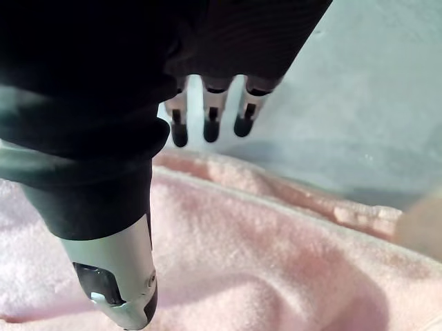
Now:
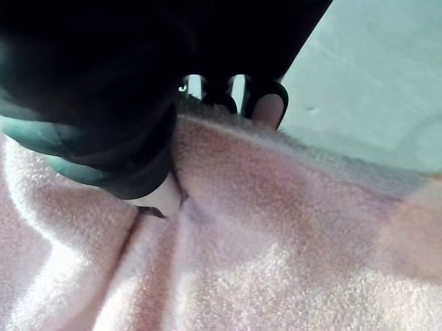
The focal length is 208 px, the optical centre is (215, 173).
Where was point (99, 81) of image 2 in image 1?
on the gripper
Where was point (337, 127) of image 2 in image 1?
[337, 53]
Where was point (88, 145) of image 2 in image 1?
on the gripper
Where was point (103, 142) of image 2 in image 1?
on the gripper
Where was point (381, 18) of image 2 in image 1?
out of view
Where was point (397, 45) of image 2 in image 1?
out of view
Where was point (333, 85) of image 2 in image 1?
[337, 15]
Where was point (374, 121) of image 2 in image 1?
[371, 47]
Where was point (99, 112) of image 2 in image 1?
on the gripper
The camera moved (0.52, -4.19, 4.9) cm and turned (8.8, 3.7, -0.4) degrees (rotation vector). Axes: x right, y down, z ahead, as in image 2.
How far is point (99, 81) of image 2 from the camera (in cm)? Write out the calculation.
In image 1: it moves with the camera, so can't triangulate
Depth ≈ 4.5 cm
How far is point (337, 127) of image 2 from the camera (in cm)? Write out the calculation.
In image 1: (337, 53)
Lens distortion: small
With the camera's turn undone = (337, 53) rotated by (-8.8, -3.7, 0.4) degrees = (313, 96)
Parallax in y = 96 − 127 = -31 px
Pixels from centre = 96 − 173 = -77 px
Depth = (focal length × move down − pixels from centre × move ahead) ÷ parallax = (208 × (-4.19) − (-77) × 4.9) ÷ (-31) = (-871.52 − (-377.3)) ÷ (-31) = -494.22 ÷ (-31) = 15.9 cm
